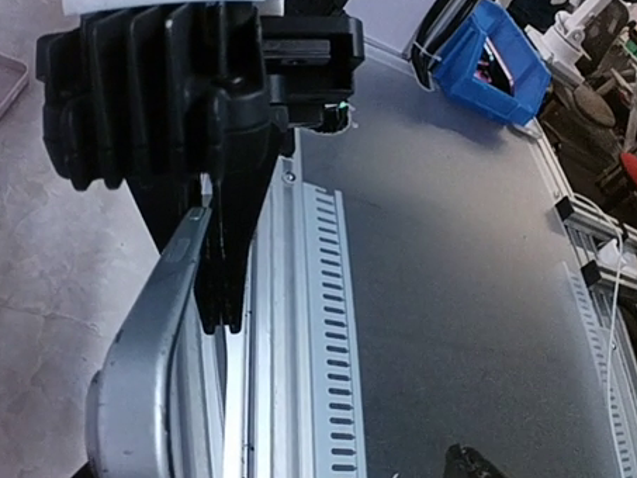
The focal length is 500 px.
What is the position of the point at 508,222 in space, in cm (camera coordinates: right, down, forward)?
(23.2, -1.9, 57.8)

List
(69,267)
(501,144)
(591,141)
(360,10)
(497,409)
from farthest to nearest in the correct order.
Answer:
(591,141), (501,144), (360,10), (497,409), (69,267)

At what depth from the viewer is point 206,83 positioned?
8.7 centimetres

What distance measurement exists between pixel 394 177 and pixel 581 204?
35.1 centimetres

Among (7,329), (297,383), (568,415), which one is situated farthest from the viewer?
(568,415)

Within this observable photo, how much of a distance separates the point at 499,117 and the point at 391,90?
203 mm

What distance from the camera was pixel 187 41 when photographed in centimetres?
8.3

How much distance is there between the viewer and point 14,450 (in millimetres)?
217

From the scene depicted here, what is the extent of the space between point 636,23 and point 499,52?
328.6 centimetres

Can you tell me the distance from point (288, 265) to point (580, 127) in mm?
3251

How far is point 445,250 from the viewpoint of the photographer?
1.591 ft

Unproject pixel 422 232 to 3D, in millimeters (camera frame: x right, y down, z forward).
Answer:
(102, -6, 483)

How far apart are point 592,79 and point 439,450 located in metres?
3.461

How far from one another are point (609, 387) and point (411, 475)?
33.0 centimetres

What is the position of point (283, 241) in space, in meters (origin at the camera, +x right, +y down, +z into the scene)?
(-0.028, 0.002, 0.391)

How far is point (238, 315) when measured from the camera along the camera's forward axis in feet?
0.558

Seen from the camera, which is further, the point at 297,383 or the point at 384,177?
the point at 384,177

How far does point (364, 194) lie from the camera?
472 millimetres

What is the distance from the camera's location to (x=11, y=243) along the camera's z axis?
280 mm

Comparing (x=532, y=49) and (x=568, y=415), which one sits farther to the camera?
(x=532, y=49)

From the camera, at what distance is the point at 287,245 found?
1.281ft

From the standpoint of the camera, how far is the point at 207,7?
0.083 metres

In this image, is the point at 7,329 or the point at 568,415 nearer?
the point at 7,329
